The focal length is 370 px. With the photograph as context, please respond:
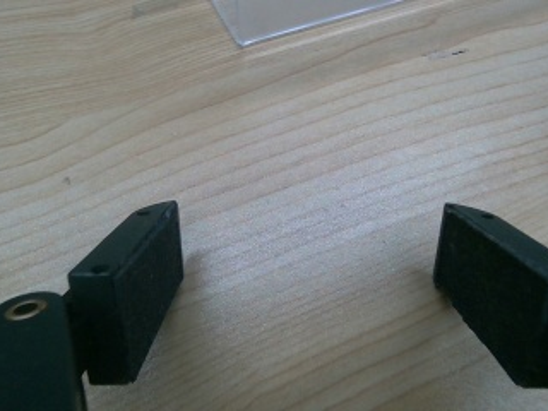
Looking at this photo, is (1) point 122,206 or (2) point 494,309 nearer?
(2) point 494,309

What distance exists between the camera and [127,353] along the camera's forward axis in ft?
0.267

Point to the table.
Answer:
(279,136)

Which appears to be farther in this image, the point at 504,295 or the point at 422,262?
the point at 422,262

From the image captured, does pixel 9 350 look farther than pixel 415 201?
No

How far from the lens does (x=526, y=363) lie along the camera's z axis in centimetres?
7.7

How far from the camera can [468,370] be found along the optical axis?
4.83 inches

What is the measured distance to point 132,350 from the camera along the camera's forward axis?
8.3cm

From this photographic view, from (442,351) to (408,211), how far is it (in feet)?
0.195

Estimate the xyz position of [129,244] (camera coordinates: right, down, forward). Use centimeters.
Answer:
(-3.4, 0.9, 8.8)

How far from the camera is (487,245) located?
0.290 ft

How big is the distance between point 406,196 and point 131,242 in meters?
0.125

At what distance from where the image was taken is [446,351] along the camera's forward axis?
133 millimetres

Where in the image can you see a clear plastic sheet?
(297, 16)

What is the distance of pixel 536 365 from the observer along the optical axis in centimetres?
7.6

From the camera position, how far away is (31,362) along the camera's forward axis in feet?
0.187

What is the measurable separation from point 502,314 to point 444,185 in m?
0.099

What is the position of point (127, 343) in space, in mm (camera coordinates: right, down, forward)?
(-32, 30, 81)
